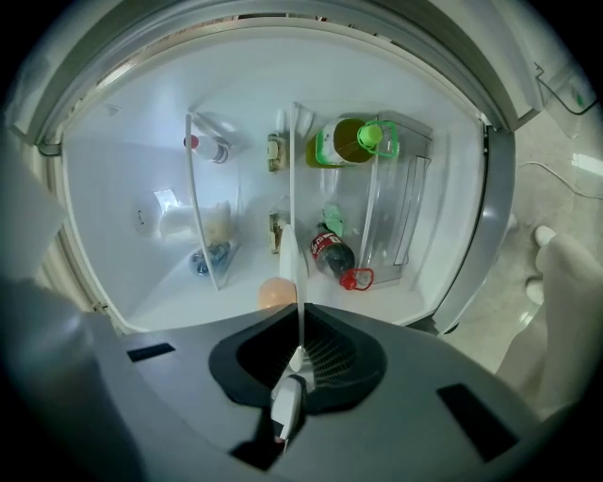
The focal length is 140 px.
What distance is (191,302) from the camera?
0.912ft

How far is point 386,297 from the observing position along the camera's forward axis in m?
0.31

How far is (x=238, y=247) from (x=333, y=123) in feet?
1.68

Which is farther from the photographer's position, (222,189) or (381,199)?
(222,189)

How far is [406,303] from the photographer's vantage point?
0.28 meters

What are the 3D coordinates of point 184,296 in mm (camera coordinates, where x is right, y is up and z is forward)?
(-303, -154, 291)

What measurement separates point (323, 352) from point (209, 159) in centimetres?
49.4

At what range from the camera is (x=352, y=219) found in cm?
46.8

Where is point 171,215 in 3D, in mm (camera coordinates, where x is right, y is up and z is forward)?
(-369, 62, 322)

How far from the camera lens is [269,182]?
506 millimetres

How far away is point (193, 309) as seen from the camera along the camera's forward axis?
262 millimetres

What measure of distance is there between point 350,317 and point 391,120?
13.18 inches

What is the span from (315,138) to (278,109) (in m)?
0.13

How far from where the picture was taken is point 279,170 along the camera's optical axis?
397mm

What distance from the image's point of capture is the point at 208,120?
0.22m

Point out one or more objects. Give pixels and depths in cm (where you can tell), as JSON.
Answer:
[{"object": "egg", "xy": [275, 293], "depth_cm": 12.4}, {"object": "plate", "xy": [290, 258]}]

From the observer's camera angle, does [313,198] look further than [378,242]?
Yes

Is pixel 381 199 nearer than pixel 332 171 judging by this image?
Yes
